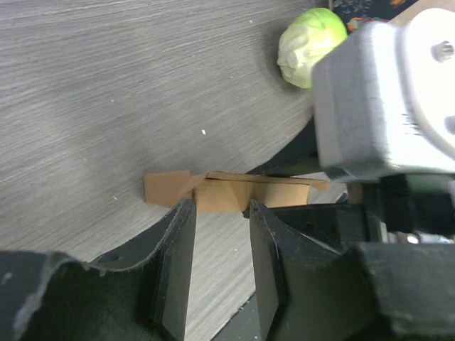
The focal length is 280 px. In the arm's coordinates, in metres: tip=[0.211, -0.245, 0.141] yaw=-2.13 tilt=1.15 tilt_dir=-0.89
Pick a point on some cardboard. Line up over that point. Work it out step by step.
Cardboard: at (217, 191)
Where the gripper would land: (138, 211)
Offset right in the picture ≈ 0.025 m
Offset up in the picture ≈ 0.013 m
Picture right, in the arm's axes = (cos(yaw), sin(yaw)) = (cos(-2.13), sin(-2.13)) = (-0.531, -0.848)
Picture up, in the arm's axes = (-sin(yaw), cos(yaw)) = (0.848, -0.531)
Move = offset right × picture right + offset up × picture up = 0.025 × (-0.531, -0.848) + 0.013 × (0.848, -0.531) = (-0.002, -0.028) m
Target = tip + move = (0.211, -0.245) + (-0.002, -0.028) = (0.209, -0.273) m
Length of the move = √((-0.002)² + (-0.028)²) = 0.028 m
Lined up already (within 0.02 m)? 0.028 ≥ 0.02, so no
